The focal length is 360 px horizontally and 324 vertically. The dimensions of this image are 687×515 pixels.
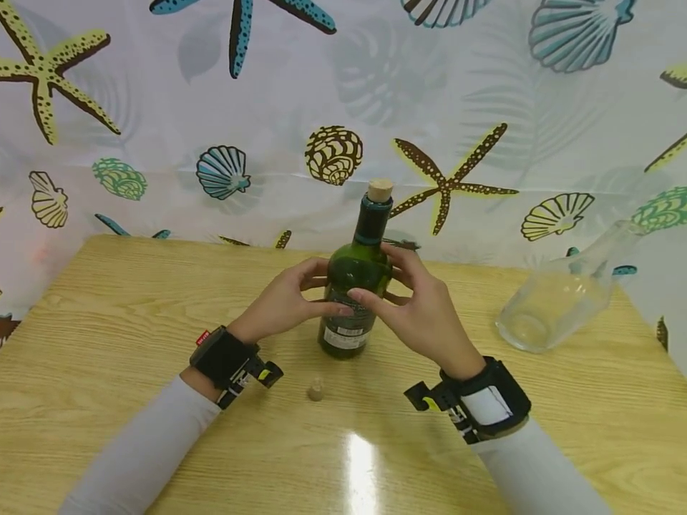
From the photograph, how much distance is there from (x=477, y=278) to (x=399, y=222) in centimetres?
19.7

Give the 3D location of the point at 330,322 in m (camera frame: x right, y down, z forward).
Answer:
(-0.018, 0.091, 0.460)

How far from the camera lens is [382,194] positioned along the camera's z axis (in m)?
0.327

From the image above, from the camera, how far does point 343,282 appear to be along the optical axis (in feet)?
1.328

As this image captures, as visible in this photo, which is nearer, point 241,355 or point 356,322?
point 241,355

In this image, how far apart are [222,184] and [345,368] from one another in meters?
0.366

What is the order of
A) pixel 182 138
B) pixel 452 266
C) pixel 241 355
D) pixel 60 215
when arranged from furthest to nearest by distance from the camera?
pixel 452 266, pixel 60 215, pixel 182 138, pixel 241 355

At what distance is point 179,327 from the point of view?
20.92 inches

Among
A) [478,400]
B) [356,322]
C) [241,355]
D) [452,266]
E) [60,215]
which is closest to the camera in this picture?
[478,400]

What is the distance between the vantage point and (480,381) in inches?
13.09

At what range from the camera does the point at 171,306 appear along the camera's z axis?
0.560 meters

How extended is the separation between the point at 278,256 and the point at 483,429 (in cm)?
44.8

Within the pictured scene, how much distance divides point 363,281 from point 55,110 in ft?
1.596

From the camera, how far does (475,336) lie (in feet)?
1.964

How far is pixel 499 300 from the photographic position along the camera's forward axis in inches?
25.53

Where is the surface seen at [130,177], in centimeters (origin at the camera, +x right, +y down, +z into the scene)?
(-34.6, -14.6, 54.5)

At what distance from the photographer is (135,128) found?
48.4 cm

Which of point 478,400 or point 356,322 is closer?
point 478,400

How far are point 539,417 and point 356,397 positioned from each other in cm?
24.1

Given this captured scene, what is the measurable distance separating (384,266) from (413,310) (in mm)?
69

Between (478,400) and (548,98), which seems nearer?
(478,400)

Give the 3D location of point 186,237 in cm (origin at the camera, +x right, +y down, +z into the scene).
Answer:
(-30.0, -4.2, 65.4)

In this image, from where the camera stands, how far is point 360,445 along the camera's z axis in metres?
0.446
